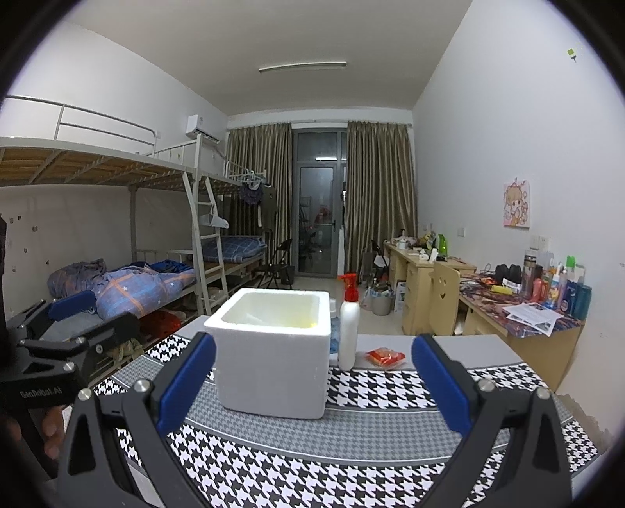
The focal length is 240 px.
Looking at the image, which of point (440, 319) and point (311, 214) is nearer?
point (440, 319)

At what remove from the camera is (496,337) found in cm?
54.4

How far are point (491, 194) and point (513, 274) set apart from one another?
0.778 m

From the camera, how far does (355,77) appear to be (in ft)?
8.450

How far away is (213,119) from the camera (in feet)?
11.042

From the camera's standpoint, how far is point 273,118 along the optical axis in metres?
3.733

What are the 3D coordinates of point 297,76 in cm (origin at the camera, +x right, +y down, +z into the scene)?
(-23.1, -271.3, 263.0)

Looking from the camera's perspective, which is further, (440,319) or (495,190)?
(495,190)

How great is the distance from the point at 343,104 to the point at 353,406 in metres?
4.414

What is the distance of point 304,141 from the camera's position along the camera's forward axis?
152.87 inches

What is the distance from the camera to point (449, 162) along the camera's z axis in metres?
2.200

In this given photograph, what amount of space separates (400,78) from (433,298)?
307.3cm

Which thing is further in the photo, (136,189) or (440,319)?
(136,189)

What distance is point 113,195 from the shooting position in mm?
1788

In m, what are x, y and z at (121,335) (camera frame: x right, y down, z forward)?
(-0.121, 0.043, 0.110)

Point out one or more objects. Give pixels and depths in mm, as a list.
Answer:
- small red-orange packet [385, 356]: 471 mm
- white pump bottle [349, 326]: 442 mm

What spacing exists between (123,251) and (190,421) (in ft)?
8.560

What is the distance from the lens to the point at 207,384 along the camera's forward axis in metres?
0.387
